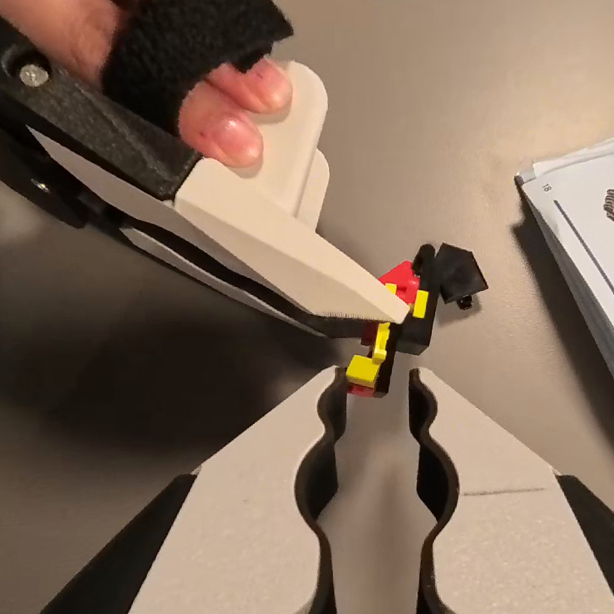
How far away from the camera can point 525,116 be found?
0.215m

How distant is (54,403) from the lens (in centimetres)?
21.1

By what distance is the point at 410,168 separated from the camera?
21.8cm

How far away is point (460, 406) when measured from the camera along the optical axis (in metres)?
0.110

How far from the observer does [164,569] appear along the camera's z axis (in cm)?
7.4

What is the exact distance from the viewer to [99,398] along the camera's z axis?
0.679ft

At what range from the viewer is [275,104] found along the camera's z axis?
0.518 ft

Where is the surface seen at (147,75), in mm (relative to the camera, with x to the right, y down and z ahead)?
(-35, -50, 144)

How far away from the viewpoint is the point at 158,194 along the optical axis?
138mm

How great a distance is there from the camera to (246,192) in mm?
142
